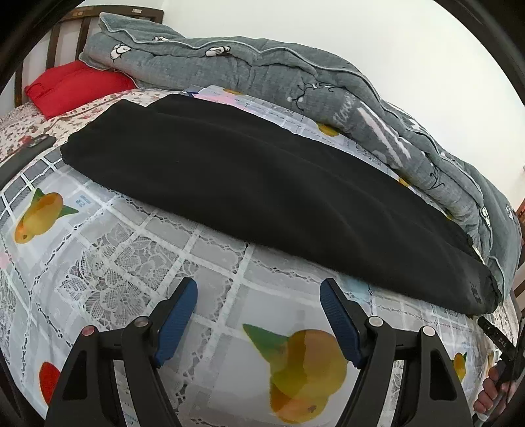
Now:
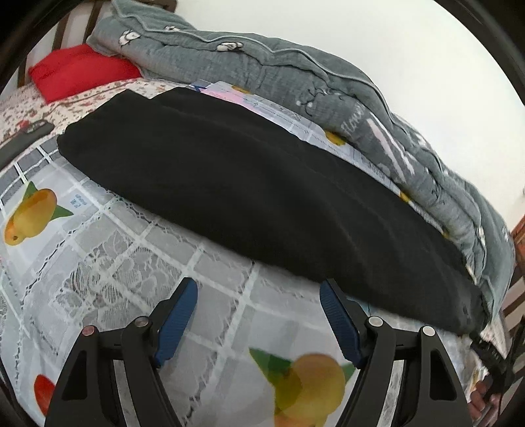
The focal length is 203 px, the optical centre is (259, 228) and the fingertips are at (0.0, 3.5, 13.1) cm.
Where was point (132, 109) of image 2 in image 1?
[128, 117]
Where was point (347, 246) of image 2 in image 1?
[345, 231]
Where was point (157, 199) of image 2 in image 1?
[156, 199]
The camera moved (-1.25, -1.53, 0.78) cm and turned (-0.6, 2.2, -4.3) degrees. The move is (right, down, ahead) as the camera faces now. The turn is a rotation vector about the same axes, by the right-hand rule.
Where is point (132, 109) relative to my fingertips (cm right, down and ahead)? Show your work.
In image 1: (128, 117)
Lens distortion: too large to triangulate
Estimated depth ≈ 16.1 cm
Right of the camera ≈ -14.0 cm
Down from the camera ≈ -13.0 cm
From the fingertips = (right, down, depth) − fingertips = (-14.0, -13.0, 16.1) − (0.0, 3.5, 13.1) = (-14.0, -16.5, 3.0) cm
Between the fingers? no
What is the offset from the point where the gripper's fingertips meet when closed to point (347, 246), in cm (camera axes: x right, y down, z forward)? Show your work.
In image 1: (345, 231)
Lens distortion: too large to triangulate
Estimated depth ≈ 16.7 cm
Right of the camera ≈ 7.9 cm
Down from the camera ≈ 1.6 cm
From the fingertips = (right, down, depth) − fingertips = (7.9, 1.6, 16.7) − (0.0, 3.5, 13.1) = (7.9, -1.9, 3.6) cm
Between the fingers? no
